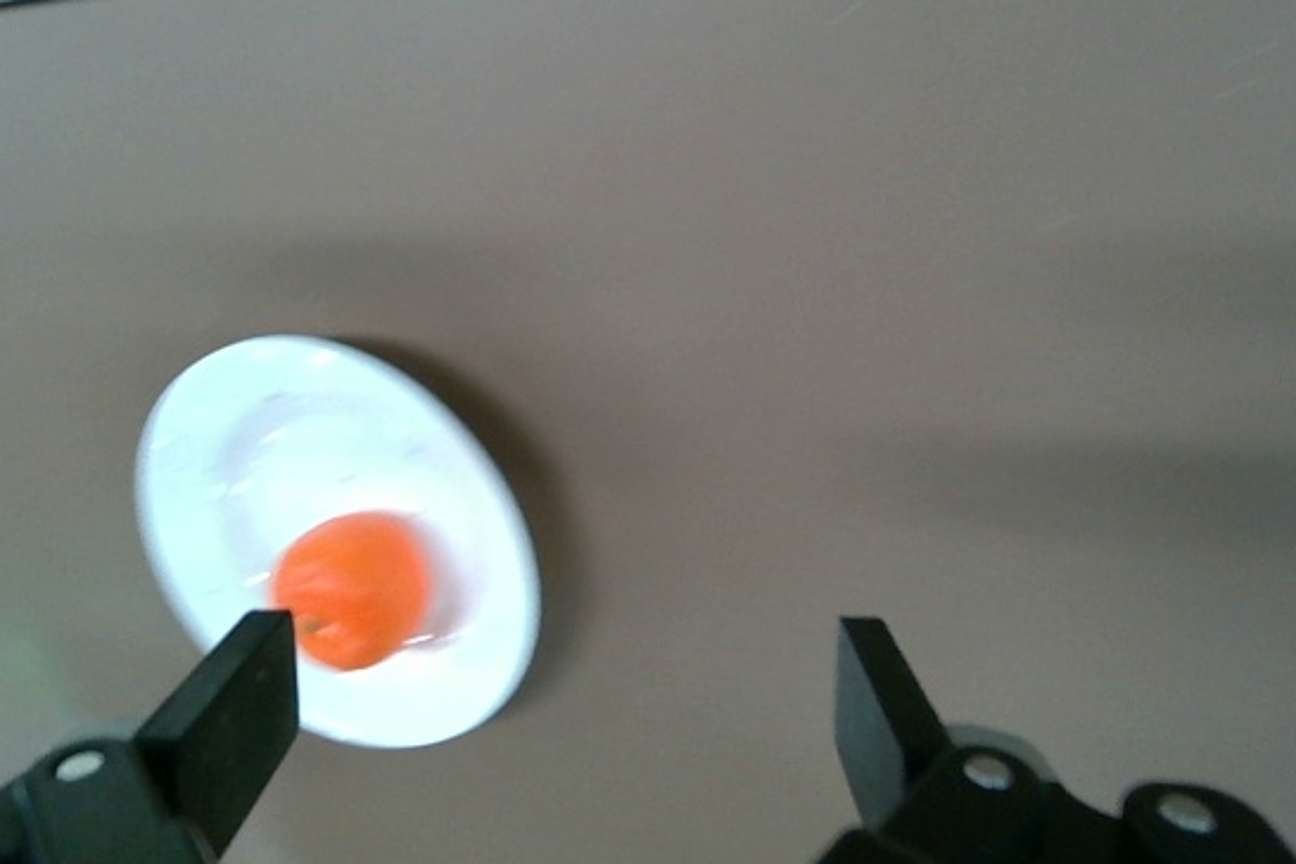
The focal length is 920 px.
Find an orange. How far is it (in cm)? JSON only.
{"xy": [352, 582], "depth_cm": 42.8}
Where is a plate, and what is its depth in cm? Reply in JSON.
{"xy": [283, 435], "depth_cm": 46.7}
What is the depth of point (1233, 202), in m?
0.31
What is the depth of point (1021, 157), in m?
0.33
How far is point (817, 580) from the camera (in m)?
0.41
